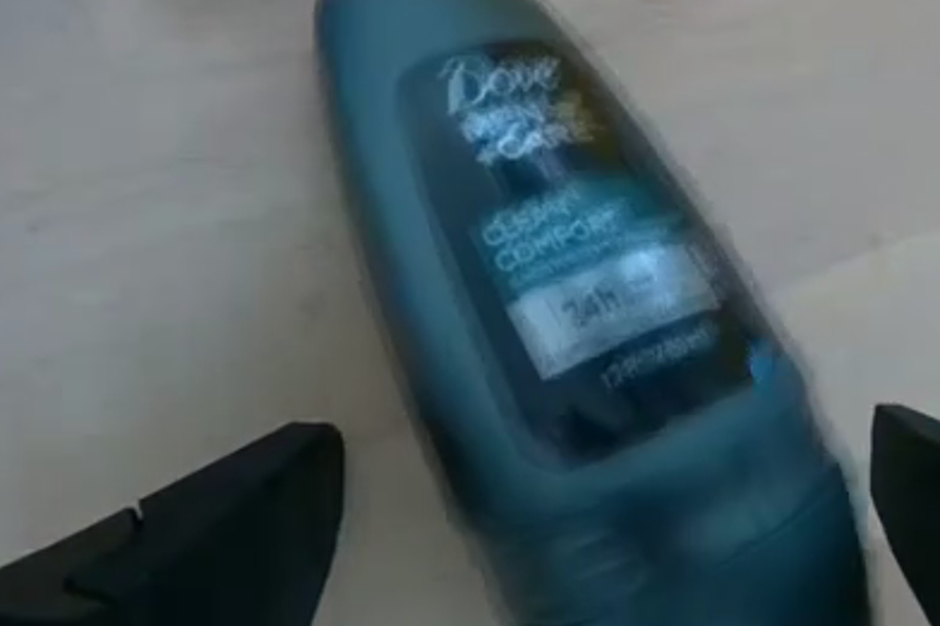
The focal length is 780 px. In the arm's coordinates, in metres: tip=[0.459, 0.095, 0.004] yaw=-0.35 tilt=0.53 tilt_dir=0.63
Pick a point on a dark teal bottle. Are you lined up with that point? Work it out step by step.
Dark teal bottle: at (636, 466)
Spot straight below the gripper: (600, 433)
Offset right in the image ≈ -0.009 m, ignoring height (the point only appears right of the landing spot because of the viewpoint)
Offset up in the image ≈ 0.000 m
Image right, in the arm's axes = (cos(yaw), sin(yaw)) = (cos(-0.35), sin(-0.35)) = (0.939, -0.343)
Image up, in the arm's axes = (-sin(yaw), cos(yaw)) = (0.343, 0.939)
Move = offset right × image right + offset up × image up = -0.009 × (0.939, -0.343) + 0.000 × (0.343, 0.939) = (-0.008, 0.003) m
Goal = tip + move = (0.459, 0.095) + (-0.008, 0.003) = (0.451, 0.098) m
Distance to move = √((-0.008)² + 0.003²) = 0.009 m
Lined up (within 0.02 m)? 0.009 < 0.02, so yes
